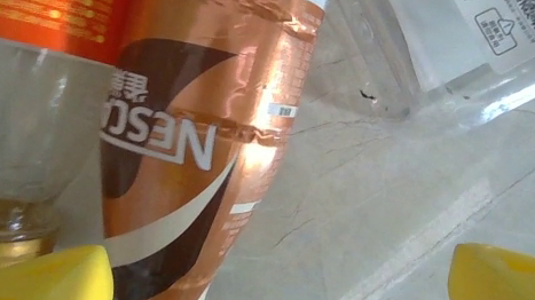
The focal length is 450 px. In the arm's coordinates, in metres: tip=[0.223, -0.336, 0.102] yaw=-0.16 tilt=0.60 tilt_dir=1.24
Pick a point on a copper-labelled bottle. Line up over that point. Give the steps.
Copper-labelled bottle: pixel (217, 132)
Going straight down, the gripper lands at: (254, 219)
Error right in the image ~ -0.014 m
Error up in the image ~ 0.029 m
Image right, in the arm's axes = (cos(yaw), sin(yaw)) = (cos(-0.16), sin(-0.16)) = (0.987, -0.159)
Image up, in the arm's axes = (-sin(yaw), cos(yaw)) = (0.159, 0.987)
Move = error right * image right + error up * image up = -0.014 * (0.987, -0.159) + 0.029 * (0.159, 0.987) = (-0.009, 0.031) m
New position = tip + move = (0.223, -0.336) + (-0.009, 0.031) = (0.214, -0.305) m
Distance to move = sqrt((-0.009)**2 + 0.031**2) = 0.032 m
Lined up to begin with (within 0.02 m)? 0.032 >= 0.02, so no
